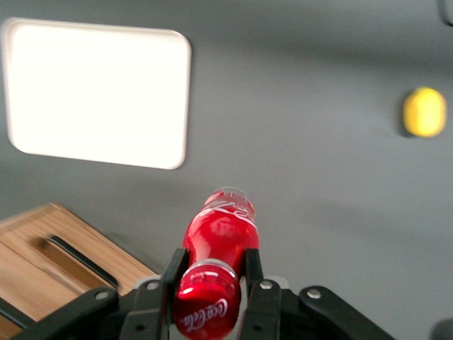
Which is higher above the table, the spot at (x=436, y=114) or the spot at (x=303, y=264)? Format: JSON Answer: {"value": "spot at (x=436, y=114)"}
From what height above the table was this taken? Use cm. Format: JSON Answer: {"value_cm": 54.8}
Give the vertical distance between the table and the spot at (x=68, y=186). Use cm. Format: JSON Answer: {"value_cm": 0.0}
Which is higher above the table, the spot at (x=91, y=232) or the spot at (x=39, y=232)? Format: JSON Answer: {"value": "spot at (x=39, y=232)"}
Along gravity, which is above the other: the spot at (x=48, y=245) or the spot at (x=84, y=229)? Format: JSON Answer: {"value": "spot at (x=48, y=245)"}
